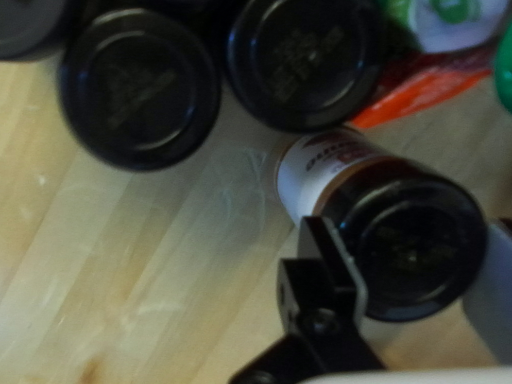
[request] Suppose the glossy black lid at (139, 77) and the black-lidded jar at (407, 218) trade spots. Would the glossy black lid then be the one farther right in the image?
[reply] yes
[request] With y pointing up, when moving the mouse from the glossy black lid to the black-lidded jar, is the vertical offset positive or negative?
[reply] negative
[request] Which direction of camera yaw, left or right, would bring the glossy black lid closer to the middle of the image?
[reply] left
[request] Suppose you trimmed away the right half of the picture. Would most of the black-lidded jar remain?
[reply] no
